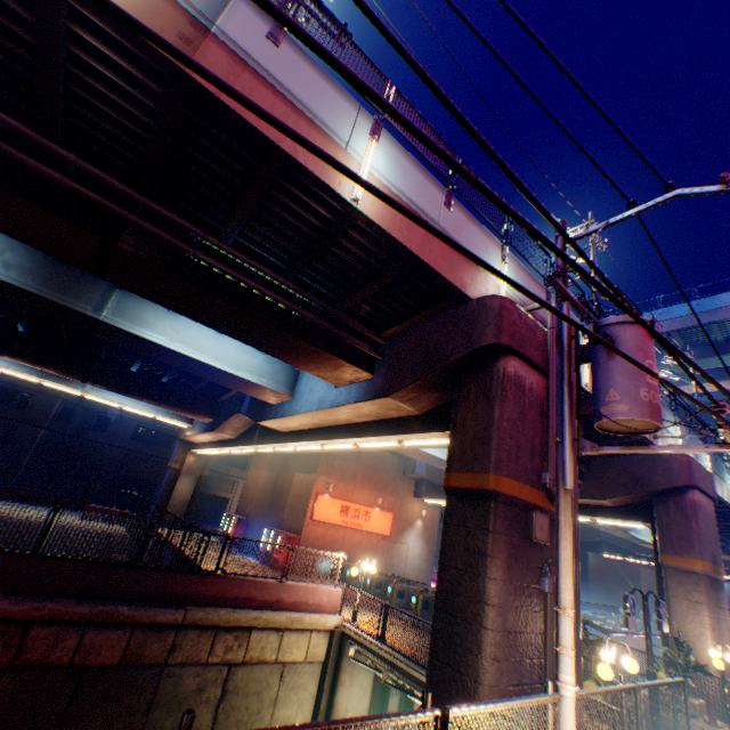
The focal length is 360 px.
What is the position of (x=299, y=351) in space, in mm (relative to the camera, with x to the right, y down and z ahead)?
(-1947, -389, 10836)

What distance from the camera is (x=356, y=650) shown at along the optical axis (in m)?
13.6

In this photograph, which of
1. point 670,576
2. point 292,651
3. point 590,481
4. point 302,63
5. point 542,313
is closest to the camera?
point 302,63

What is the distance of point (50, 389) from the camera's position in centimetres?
3544

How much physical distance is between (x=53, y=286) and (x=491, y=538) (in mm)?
13962

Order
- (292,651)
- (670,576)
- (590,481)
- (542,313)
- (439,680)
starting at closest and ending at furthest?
1. (439,680)
2. (542,313)
3. (292,651)
4. (670,576)
5. (590,481)

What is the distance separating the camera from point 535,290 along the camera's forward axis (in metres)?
11.6

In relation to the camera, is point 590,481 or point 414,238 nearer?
point 414,238

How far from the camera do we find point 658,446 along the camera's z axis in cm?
472

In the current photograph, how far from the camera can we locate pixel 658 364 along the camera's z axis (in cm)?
3494

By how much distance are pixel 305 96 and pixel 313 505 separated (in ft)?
71.2

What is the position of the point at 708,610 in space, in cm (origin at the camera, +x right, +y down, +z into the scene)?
(1318, 942, 1399)

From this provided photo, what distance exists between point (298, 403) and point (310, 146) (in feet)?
44.7

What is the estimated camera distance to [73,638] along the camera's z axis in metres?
9.61

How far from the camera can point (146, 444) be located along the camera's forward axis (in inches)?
1551

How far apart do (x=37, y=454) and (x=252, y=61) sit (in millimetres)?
42318

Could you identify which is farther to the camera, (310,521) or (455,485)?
(310,521)

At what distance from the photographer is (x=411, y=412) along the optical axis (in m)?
11.1

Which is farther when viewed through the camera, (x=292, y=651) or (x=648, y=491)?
(x=648, y=491)

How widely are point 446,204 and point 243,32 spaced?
5404 mm

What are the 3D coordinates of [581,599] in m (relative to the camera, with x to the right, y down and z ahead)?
(29.05, 31.51, 49.06)

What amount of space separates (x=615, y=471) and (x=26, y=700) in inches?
875

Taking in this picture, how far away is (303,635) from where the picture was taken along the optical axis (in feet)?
43.6
